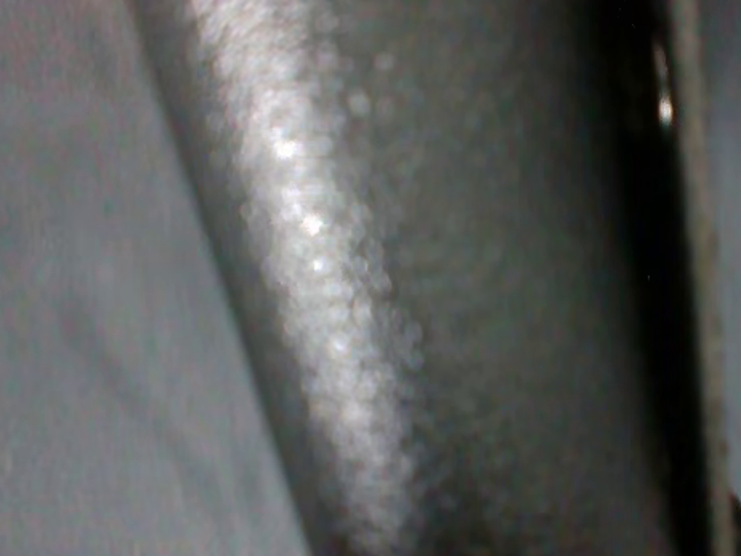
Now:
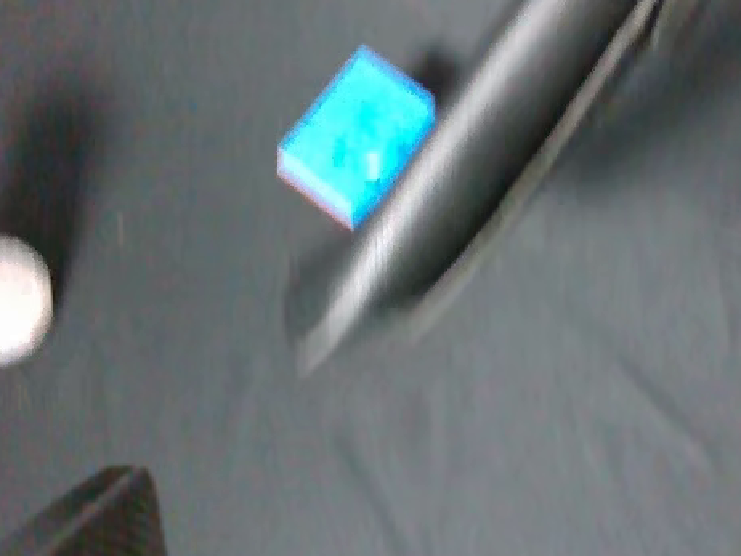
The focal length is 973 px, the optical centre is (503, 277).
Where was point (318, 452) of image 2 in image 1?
[43, 366]
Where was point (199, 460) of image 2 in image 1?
out of view
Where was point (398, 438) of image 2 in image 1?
[175, 331]
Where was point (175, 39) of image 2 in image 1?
out of view
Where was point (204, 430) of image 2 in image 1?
out of view
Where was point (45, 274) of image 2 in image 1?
out of view
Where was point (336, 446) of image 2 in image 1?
[71, 353]
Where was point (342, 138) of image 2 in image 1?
out of view
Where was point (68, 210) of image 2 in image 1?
out of view
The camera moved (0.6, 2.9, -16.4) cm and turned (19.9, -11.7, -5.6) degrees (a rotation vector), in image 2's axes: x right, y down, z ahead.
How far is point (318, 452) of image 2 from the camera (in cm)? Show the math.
Match in image 1: (43, 366)
Lens distortion: small
Without the rotation = (43, 366) rotated by (-19.9, 11.7, 5.6) degrees = (217, 674)
Disparity in y = 674 - 452 = 222 px
Pixels from centre = 674 - 277 = 397 px
Depth = (focal length * move down - pixels from centre * move ahead) / disparity = (973 * 2.9 - 397 * (-16.4)) / 222 = (2821.7 - (-6510.8)) / 222 = 9332.5 / 222 = 42.0 cm
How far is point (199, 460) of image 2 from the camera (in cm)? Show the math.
Match in image 1: out of view, so can't triangulate
Depth: about 43.1 cm
